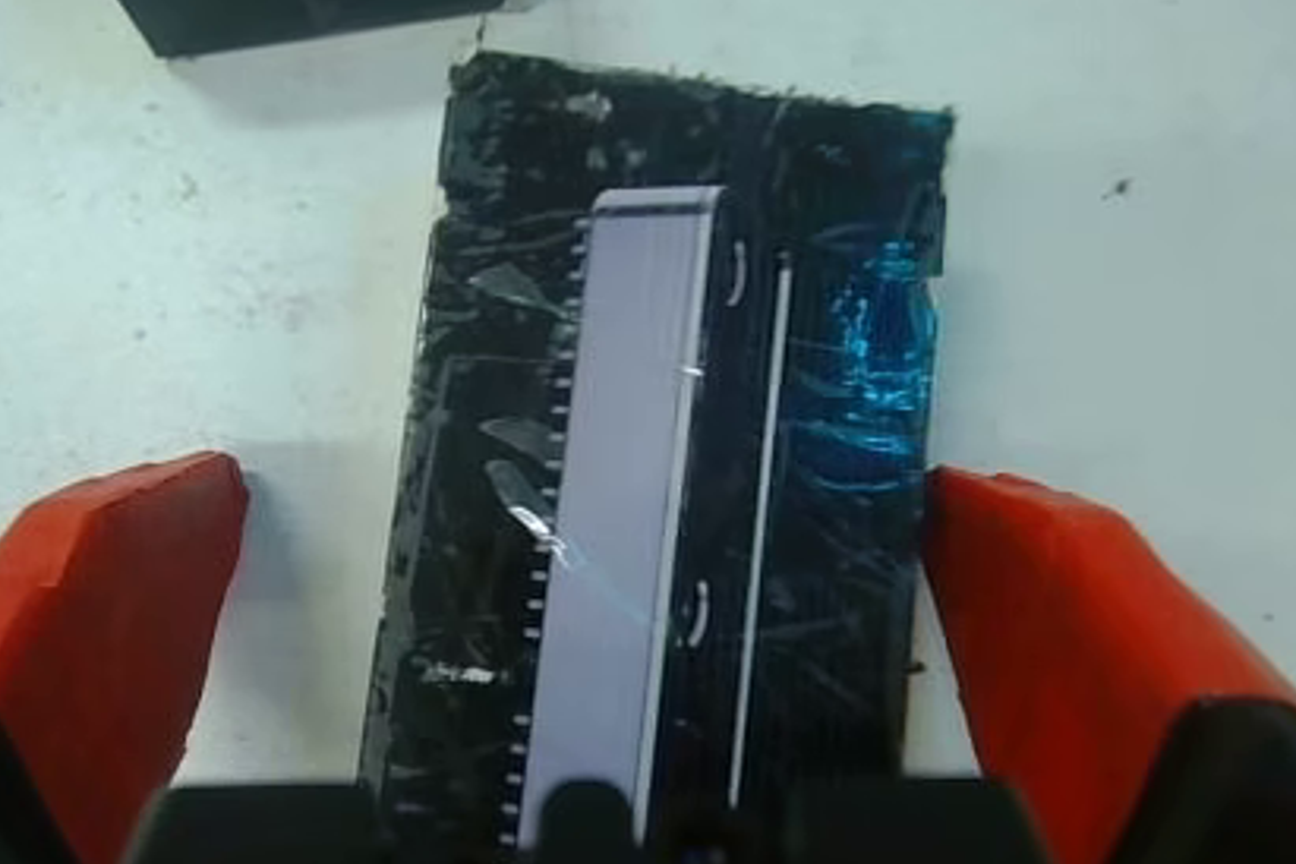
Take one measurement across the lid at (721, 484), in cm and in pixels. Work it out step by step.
Actual span ~ 5.3 cm
Endpoints: (409, 443), (918, 510)
Span in the image = sqrt((918 - 409)**2 + (510 - 443)**2) = 513 px
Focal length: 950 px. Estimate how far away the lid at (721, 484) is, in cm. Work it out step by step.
Depth = focal length * actual span / span in the image = 950 * 5.3 / 513 = 9.8 cm
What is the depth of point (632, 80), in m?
0.100
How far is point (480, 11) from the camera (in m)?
0.126
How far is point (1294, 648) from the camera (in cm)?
12.7
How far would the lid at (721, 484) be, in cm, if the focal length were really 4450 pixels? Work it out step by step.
Depth = focal length * actual span / span in the image = 4450 * 5.3 / 513 = 46.0 cm
